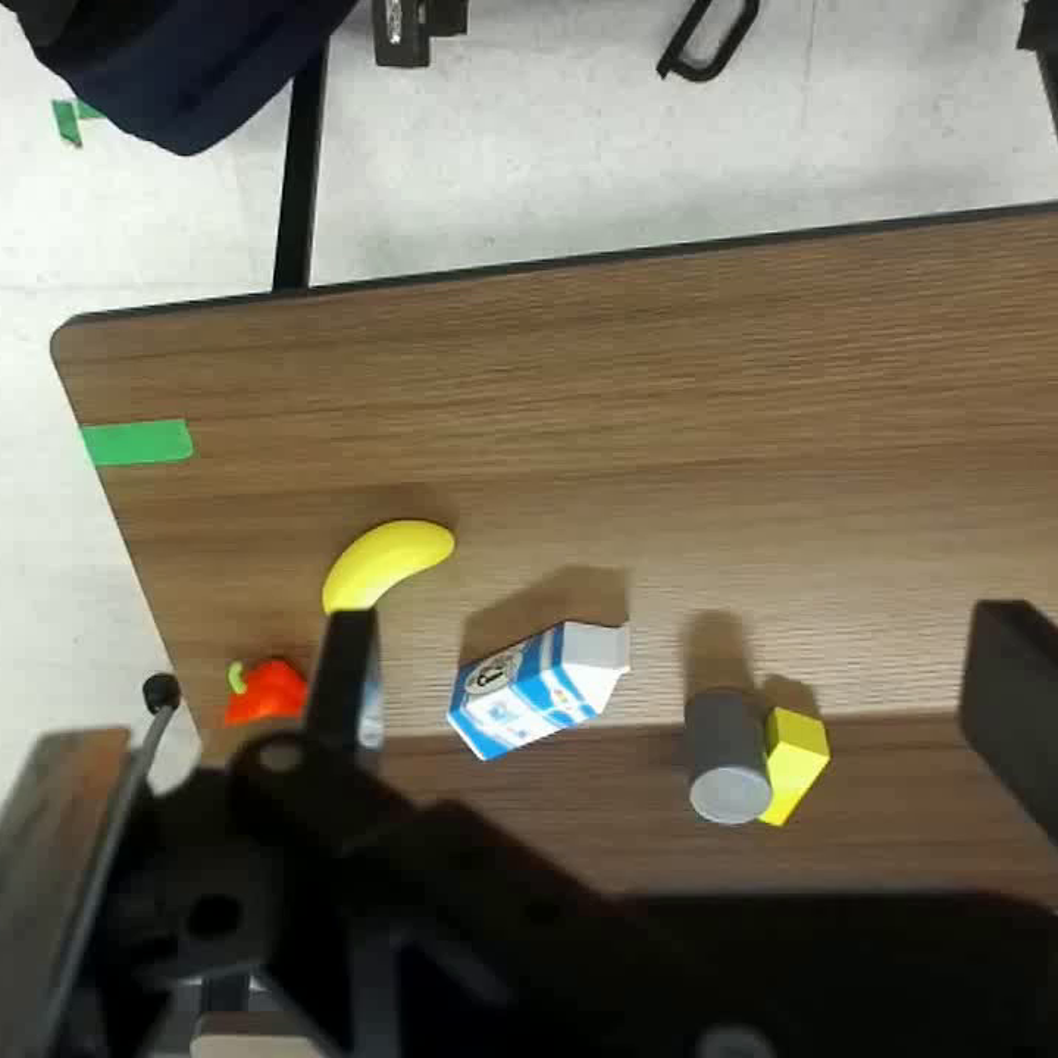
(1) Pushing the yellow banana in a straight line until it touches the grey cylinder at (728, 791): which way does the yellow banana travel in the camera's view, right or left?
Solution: Right.
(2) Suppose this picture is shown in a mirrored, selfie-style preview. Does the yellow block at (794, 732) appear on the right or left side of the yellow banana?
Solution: Left.
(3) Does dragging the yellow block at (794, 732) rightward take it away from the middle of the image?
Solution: Yes.
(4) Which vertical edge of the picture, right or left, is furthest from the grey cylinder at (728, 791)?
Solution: Left.
